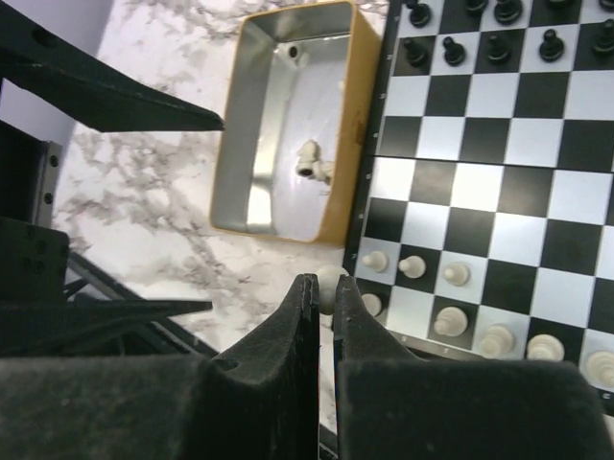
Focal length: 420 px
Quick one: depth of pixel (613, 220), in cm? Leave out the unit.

22.9

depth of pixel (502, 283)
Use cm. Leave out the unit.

26.0

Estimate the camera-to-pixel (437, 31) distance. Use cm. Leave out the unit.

30.2

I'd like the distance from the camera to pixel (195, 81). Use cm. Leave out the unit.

46.8

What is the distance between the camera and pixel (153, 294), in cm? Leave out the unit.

46.8

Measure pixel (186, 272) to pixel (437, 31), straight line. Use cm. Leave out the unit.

32.6

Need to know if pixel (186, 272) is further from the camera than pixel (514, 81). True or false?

true

